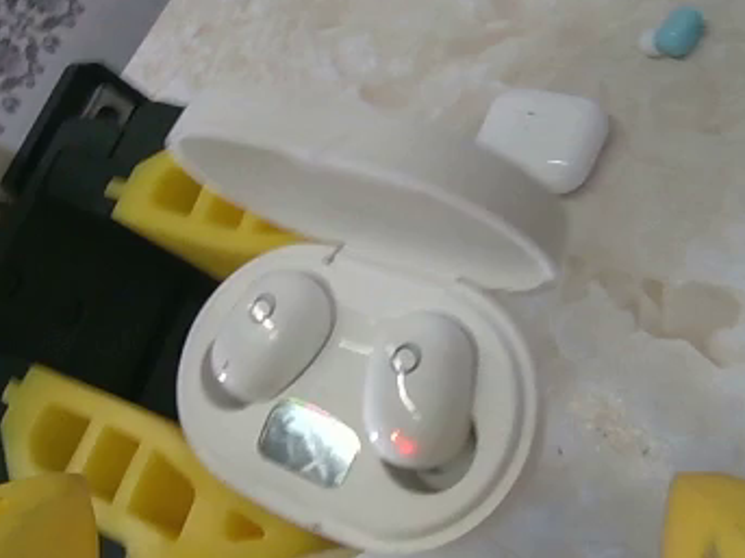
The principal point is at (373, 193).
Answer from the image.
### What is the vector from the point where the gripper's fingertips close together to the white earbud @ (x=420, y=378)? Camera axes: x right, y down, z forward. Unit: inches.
(0.2, -0.4, 0.9)

